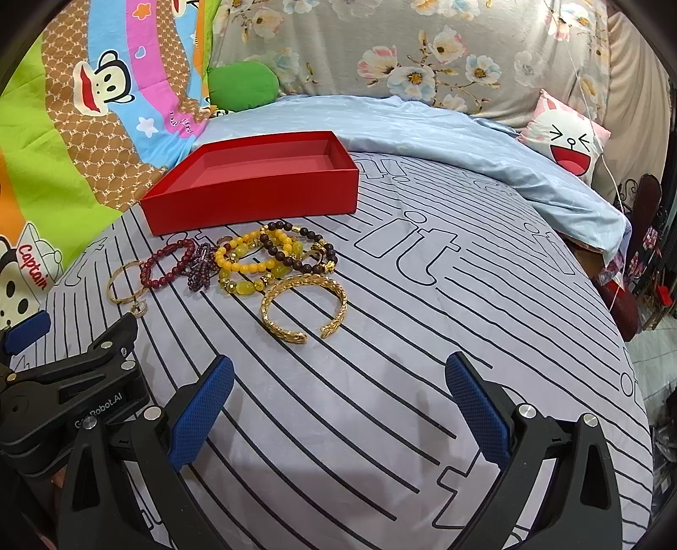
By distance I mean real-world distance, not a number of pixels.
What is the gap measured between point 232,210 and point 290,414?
0.680 feet

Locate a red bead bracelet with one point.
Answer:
(167, 268)

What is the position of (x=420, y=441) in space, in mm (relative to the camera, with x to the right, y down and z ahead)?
(42, 82, 115)

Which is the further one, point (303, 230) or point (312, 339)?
point (303, 230)

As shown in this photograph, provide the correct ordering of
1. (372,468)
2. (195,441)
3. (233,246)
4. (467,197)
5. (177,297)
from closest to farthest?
(195,441) < (372,468) < (177,297) < (233,246) < (467,197)

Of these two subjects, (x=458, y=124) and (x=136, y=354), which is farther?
(x=458, y=124)

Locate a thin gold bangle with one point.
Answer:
(125, 283)

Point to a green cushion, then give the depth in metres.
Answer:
(242, 85), 0.801 metres

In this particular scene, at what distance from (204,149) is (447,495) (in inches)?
21.40

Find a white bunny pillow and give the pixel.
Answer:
(566,140)

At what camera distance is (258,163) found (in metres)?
0.41

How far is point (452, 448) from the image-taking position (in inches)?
4.33

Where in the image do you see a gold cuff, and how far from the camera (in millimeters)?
(303, 308), 182 millimeters

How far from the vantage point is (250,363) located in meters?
0.15

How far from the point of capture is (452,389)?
0.354 ft

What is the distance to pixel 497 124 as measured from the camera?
87.7 centimetres

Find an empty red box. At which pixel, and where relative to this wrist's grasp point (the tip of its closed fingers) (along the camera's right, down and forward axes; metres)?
[254,199], offset (-0.086, -0.121, 0.113)

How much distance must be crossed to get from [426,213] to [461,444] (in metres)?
0.25

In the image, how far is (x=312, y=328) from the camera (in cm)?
17.0

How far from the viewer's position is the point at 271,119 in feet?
1.92

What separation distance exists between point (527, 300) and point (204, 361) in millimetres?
257

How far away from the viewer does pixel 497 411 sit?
67 millimetres

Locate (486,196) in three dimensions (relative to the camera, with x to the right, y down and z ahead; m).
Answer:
(0.228, -0.137, 0.347)
